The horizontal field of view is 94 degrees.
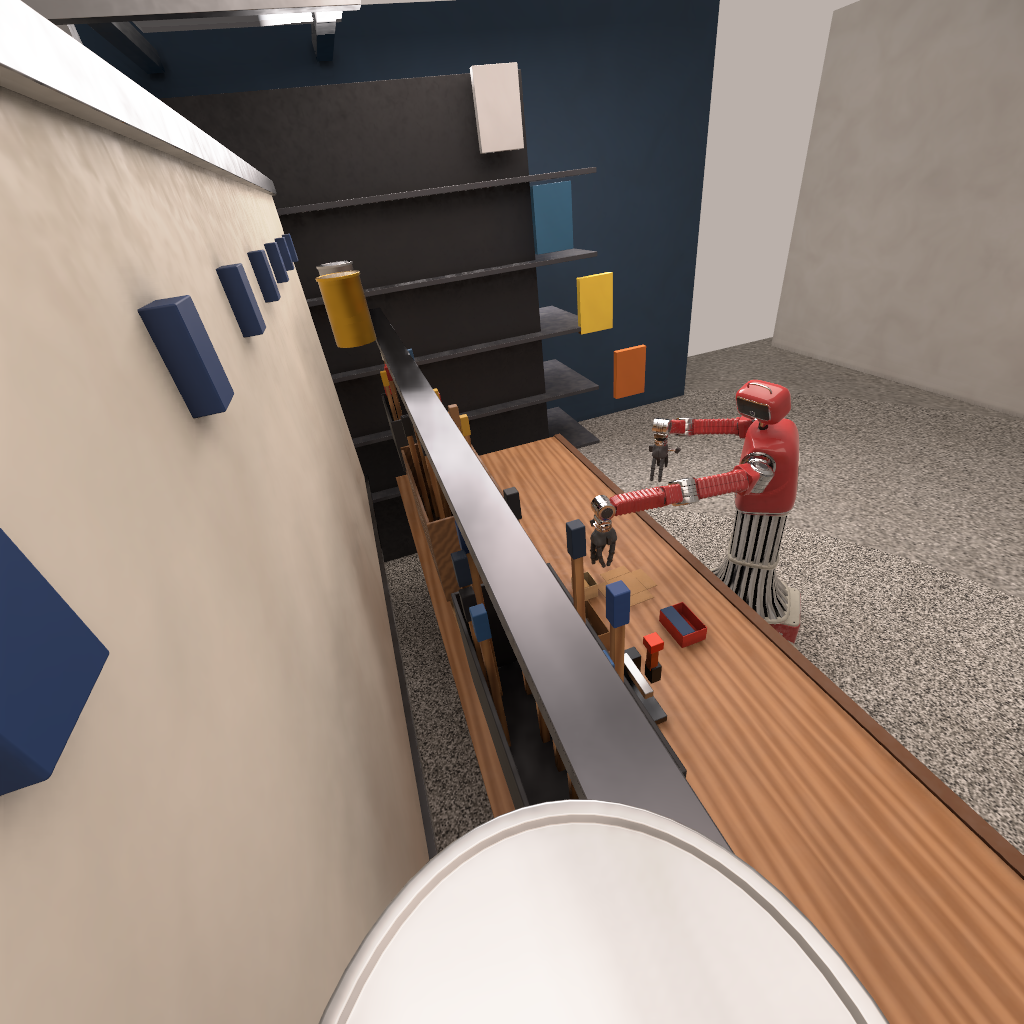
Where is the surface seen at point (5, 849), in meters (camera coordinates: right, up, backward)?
(-0.182, -0.122, -0.172)

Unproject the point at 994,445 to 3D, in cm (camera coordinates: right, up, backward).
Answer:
(386.5, 53.3, -383.1)

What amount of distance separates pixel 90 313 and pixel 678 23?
16.723 feet

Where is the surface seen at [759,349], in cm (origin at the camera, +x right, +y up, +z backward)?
(329.0, 216.0, -635.7)

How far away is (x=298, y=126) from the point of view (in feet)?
7.060

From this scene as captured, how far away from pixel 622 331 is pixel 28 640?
5091mm

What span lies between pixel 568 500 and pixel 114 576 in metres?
2.113

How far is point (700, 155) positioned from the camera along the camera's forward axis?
415.3cm

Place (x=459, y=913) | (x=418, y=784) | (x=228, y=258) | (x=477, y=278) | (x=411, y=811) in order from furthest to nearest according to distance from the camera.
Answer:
(x=477, y=278) > (x=418, y=784) > (x=411, y=811) > (x=228, y=258) > (x=459, y=913)

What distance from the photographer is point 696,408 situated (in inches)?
198.80

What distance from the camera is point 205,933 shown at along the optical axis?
0.875ft

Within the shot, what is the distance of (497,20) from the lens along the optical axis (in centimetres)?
328.3

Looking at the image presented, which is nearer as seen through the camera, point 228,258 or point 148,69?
point 228,258

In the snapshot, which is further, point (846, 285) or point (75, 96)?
point (846, 285)

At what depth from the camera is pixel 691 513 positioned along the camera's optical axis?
11.618 feet

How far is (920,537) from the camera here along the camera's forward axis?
10.027ft

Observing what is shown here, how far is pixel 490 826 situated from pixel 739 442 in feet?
15.517

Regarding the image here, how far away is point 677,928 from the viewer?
0.426 feet

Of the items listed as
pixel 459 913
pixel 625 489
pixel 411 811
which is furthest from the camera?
pixel 625 489

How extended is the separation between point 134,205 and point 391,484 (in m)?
2.746

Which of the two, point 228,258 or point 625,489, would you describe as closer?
point 228,258

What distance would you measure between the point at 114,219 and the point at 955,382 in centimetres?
620.0

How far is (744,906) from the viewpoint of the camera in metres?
0.132
